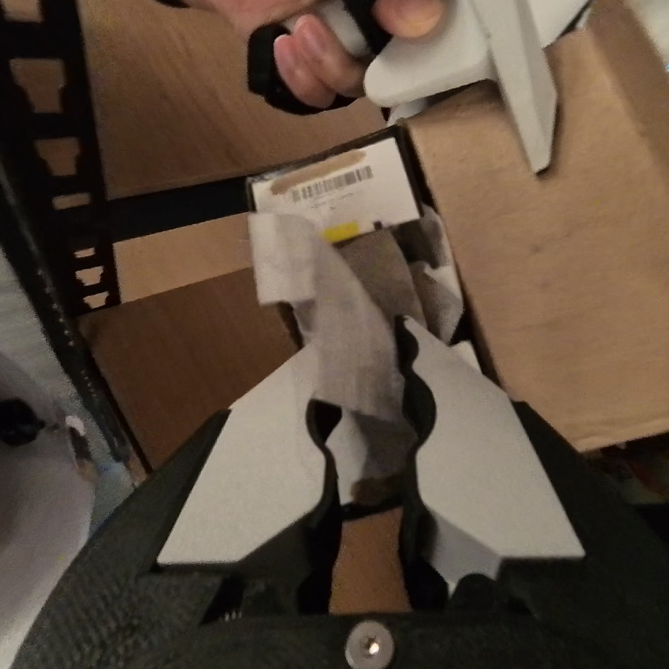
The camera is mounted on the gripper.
* **depth reading for the black perforated shelf post at 46,137:** 16.0 centimeters
* **viewer distance to the white barcode label at 332,184:** 15.1 centimeters
* **proximity winner the point at 102,65 vs the brown cardboard panel at 576,269:** the brown cardboard panel at 576,269
* **the point at 170,654/the point at 577,79 closer to camera:** the point at 170,654
* **the point at 181,500 depth value:** 7.5 centimeters
* **closer to camera (the point at 412,126 vs the point at 60,18):** the point at 60,18
* **the point at 67,356 camera distance:** 28.1 centimeters
* **true distance the brown cardboard panel at 576,269 to the black perforated shelf post at 46,137:** 18.6 centimeters
